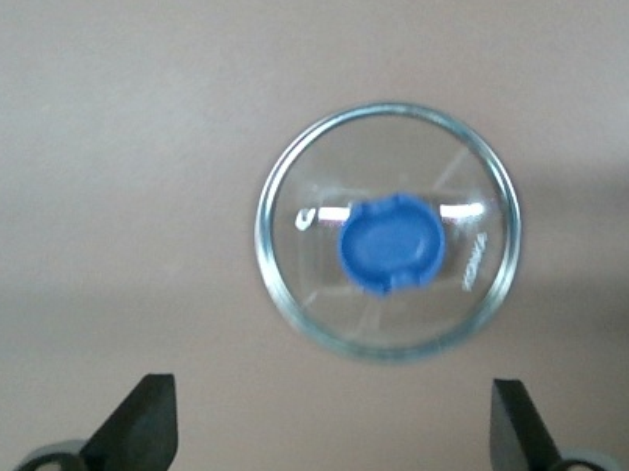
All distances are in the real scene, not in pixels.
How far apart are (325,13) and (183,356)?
0.245 meters

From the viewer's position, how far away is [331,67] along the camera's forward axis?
387 millimetres

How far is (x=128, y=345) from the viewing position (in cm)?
42.1

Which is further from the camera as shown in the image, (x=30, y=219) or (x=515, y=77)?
(x=30, y=219)

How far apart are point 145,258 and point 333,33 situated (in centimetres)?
19.2

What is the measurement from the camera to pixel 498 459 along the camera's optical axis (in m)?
0.142

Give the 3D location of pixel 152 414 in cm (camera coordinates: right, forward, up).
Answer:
(-3.7, 14.6, -4.1)

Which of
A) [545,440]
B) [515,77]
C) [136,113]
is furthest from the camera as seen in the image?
[136,113]

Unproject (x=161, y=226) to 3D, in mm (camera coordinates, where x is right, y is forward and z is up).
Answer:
(-100, 409, 6)

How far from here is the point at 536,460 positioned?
116mm

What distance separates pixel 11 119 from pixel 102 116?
60mm

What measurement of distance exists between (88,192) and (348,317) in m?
0.190

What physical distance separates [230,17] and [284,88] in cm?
5.8

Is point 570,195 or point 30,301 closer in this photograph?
point 570,195

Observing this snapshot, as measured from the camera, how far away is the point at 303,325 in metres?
0.408

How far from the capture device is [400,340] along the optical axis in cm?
40.2

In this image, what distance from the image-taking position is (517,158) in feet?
1.253

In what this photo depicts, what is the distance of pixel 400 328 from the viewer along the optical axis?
40.1 cm

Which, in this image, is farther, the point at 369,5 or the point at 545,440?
the point at 369,5

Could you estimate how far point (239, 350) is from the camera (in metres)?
0.414

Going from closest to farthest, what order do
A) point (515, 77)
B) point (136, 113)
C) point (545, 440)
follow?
point (545, 440) → point (515, 77) → point (136, 113)

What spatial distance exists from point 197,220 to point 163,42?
0.118m

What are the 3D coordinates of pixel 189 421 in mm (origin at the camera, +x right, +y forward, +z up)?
(-82, 423, -124)
